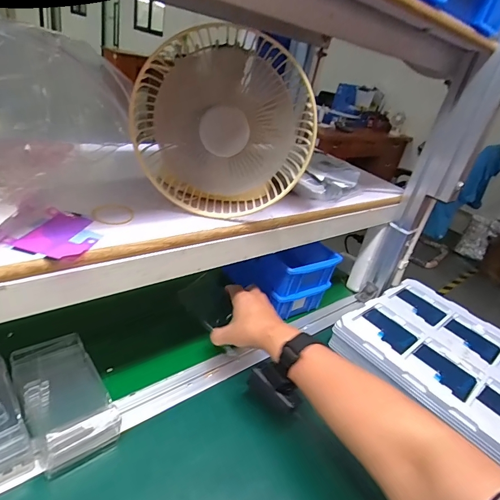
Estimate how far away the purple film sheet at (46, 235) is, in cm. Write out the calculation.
Edge pixels: (3, 223), (99, 239)
Actual size ≈ 9.1 cm
Size in the image = √((99 - 3)² + (239 - 223)²) = 97 px
Focal length ≈ 360 px
Depth = focal length · actual size / size in the image = 360 · 9.1 / 97 = 33.8 cm
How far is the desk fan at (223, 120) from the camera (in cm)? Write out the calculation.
Edge pixels: (223, 22), (223, 219)
Actual size ≈ 23.7 cm
Size in the image = 219 - 22 = 197 px
Depth = focal length · actual size / size in the image = 360 · 23.7 / 197 = 43.3 cm
